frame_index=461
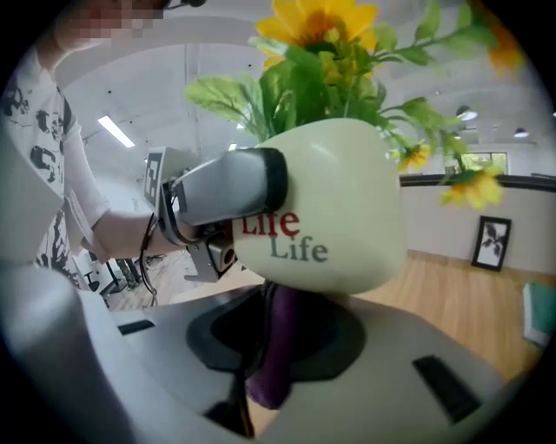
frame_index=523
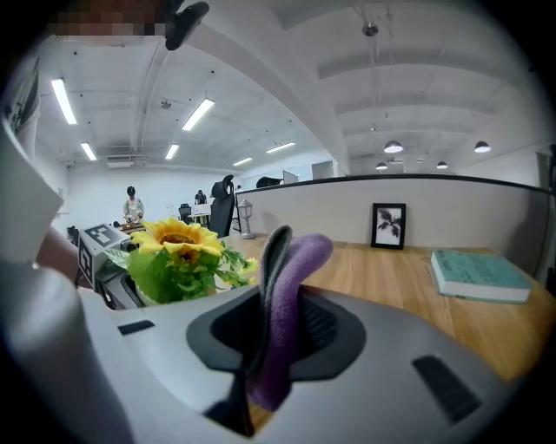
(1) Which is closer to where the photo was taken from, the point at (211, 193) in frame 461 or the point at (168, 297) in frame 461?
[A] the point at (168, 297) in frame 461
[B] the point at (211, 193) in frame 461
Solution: B
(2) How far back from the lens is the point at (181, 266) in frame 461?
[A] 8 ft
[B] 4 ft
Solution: A
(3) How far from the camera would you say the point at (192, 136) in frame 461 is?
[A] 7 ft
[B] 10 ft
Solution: B
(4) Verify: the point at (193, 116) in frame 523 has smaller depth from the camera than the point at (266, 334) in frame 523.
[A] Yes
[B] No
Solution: B
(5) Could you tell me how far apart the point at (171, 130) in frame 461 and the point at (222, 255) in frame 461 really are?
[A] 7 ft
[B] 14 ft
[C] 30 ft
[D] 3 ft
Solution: B
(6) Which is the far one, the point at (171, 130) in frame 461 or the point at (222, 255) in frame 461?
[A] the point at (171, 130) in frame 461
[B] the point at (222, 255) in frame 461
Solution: A
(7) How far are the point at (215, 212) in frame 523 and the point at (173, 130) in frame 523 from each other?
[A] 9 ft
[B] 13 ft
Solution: B
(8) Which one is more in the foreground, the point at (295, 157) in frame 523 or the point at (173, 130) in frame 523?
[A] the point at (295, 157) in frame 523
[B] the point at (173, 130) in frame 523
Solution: B
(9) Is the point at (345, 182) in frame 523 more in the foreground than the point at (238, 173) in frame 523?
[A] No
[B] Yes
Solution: B
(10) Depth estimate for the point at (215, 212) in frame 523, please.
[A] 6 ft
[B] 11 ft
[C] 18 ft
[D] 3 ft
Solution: D
